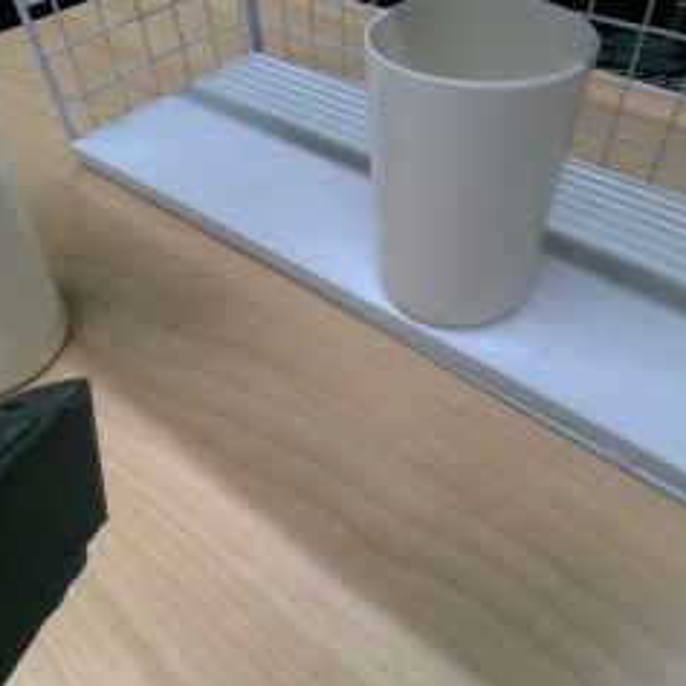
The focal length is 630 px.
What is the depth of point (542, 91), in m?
0.178
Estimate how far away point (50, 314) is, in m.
0.260
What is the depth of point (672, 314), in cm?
25.9
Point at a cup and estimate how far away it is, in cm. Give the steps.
Location: (479, 65)
Opposite edges: (371, 163), (562, 163)
Apparent span = 562 - 371 = 191 px
Physical span ≈ 6.4 cm
Depth = focal length × physical span / apparent span = 630 × 6.4 / 191 = 21.1 cm
